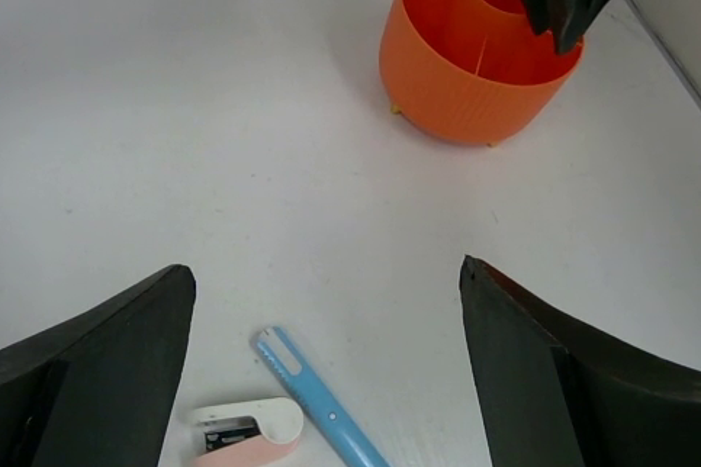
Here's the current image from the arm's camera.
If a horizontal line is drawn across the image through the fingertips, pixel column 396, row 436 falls below it.
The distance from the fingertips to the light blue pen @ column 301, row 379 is 9 inches.
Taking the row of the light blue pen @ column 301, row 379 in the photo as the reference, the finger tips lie above it.
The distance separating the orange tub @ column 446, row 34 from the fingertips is 13 inches.
